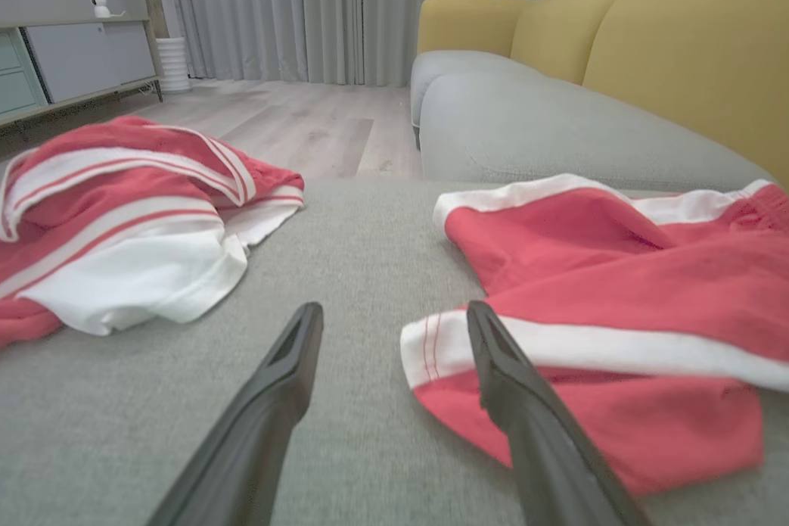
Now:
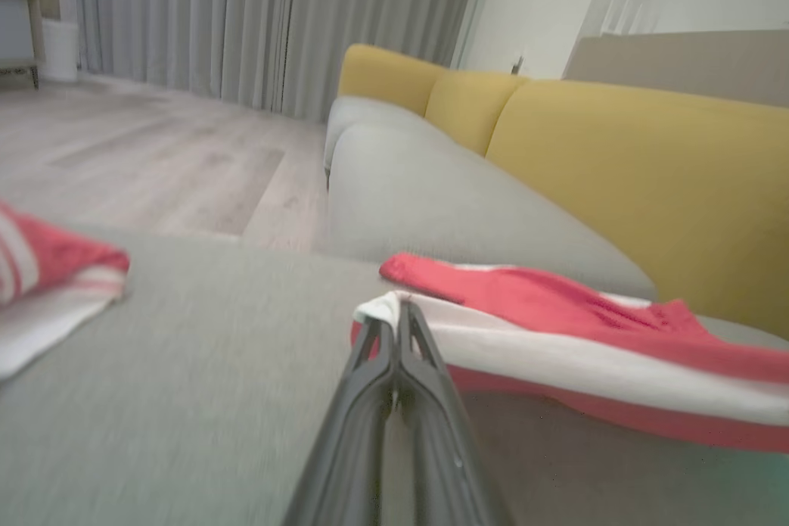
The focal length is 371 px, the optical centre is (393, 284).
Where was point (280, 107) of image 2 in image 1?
[363, 79]
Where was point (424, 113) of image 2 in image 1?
[509, 53]
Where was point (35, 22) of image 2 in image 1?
[150, 41]
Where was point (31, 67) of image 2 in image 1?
[154, 83]
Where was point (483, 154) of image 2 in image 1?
[579, 82]
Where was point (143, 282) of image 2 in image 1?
[312, 200]
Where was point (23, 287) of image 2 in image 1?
[248, 196]
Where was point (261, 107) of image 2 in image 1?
[345, 82]
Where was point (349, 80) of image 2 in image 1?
[428, 36]
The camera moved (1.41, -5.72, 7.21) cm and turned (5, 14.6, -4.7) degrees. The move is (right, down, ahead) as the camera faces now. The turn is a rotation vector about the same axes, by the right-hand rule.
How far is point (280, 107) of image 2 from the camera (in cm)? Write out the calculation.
Same point in image 1: (363, 79)
Lens distortion: small
Without the rotation = (363, 79) rotated by (-5, -14.6, 4.7) degrees = (283, 105)
Parallax in x = 283 - 280 = 3 px, too small to triangulate
Depth ≈ 327.4 cm
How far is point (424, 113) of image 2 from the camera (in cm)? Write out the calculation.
Same point in image 1: (509, 53)
Lens distortion: small
Without the rotation = (509, 53) rotated by (-5, -14.6, 4.7) degrees = (423, 111)
Parallax in y = 111 - 113 = -2 px, too small to triangulate
Depth ≈ 258.0 cm
